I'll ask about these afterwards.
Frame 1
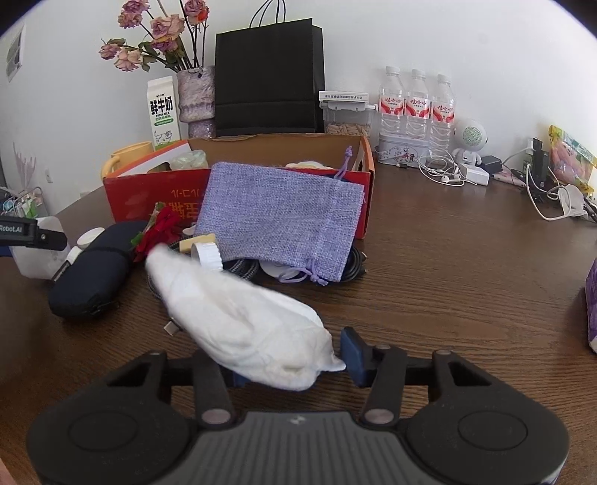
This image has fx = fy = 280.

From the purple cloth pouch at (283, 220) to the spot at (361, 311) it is 9.6 cm.
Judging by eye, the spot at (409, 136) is 52.6 cm from the camera.
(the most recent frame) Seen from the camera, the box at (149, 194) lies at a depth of 28.3 cm.
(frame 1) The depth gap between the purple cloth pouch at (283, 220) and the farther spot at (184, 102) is 34.8 cm.
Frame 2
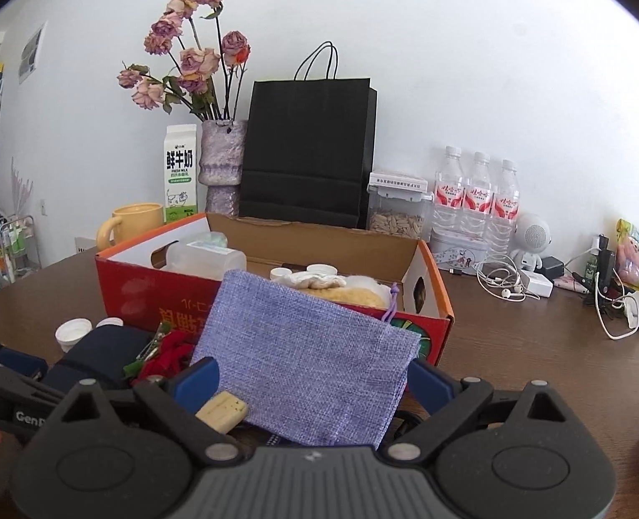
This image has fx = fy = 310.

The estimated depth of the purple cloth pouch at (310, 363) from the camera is 17.5 cm.
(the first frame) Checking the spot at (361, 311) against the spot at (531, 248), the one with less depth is the spot at (361, 311).
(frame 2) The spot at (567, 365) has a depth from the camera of 25.8 cm.
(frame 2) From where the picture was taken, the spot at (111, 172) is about 90.6 cm away.
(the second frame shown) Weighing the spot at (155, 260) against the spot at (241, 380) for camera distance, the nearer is the spot at (241, 380).
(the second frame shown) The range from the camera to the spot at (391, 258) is 42.4 cm.
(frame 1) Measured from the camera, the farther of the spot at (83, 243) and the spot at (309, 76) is the spot at (309, 76).
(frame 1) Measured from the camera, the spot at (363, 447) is 4.6 cm away.
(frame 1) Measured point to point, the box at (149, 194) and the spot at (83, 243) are 10.3 cm apart.
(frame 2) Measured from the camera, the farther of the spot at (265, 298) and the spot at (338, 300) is the spot at (338, 300).
